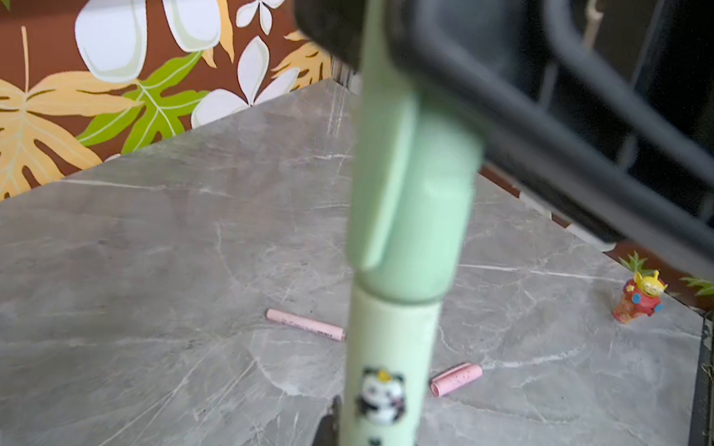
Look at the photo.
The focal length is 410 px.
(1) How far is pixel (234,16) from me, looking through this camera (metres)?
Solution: 0.572 metres
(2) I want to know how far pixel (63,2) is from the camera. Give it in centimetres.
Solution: 40.6 centimetres
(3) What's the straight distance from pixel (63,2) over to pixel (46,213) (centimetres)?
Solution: 21.0 centimetres
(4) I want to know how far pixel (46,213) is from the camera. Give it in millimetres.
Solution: 456 millimetres
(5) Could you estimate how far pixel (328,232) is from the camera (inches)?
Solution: 20.5 inches
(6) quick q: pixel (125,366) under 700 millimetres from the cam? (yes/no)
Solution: yes
